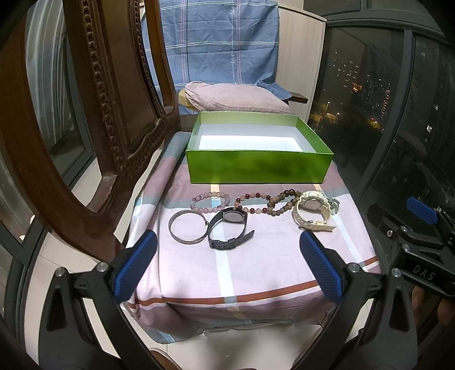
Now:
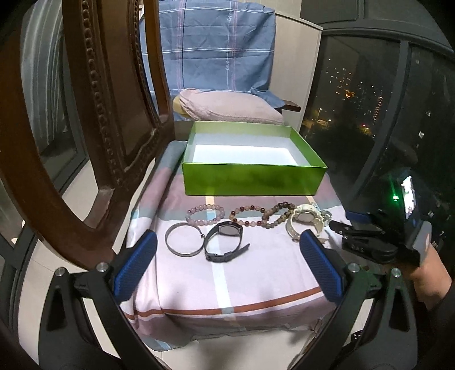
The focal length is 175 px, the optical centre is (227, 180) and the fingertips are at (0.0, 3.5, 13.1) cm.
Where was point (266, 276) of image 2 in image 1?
[271, 264]
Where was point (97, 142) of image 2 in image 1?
[101, 130]
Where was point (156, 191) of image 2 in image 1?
[161, 179]
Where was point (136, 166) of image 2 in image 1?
[141, 154]
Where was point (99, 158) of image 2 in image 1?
[103, 146]
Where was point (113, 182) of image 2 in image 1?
[116, 168]
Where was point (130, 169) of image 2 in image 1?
[134, 156]
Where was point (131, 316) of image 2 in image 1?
[132, 304]
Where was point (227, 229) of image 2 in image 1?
[231, 216]
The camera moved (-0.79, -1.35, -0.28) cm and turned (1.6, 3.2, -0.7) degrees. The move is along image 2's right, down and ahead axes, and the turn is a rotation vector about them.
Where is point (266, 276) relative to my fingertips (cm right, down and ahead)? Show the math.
In image 1: (271, 264)
Lens distortion: too large to triangulate
Depth by eye ≈ 21.1 cm
Right of the camera ≈ 5.4 cm
Down from the camera ≈ 13.2 cm
Offset = (right, down, depth) - fingertips = (5.4, 13.2, 21.1) - (0.0, 3.5, 13.1) = (5.4, 9.7, 8.0) cm
Would closing now pinch that exact spot? no
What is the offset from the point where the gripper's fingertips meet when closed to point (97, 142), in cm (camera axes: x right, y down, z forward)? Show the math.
In image 1: (101, 130)
Lens distortion: too large to triangulate
Depth by eye ≈ 15.6 cm
Right of the camera ≈ -14.9 cm
Down from the camera ≈ -4.3 cm
Offset = (right, down, depth) - fingertips = (-14.9, -4.3, 15.6) - (0.0, 3.5, 13.1) = (-14.9, -7.8, 2.5) cm
Would closing now pinch that exact spot? no
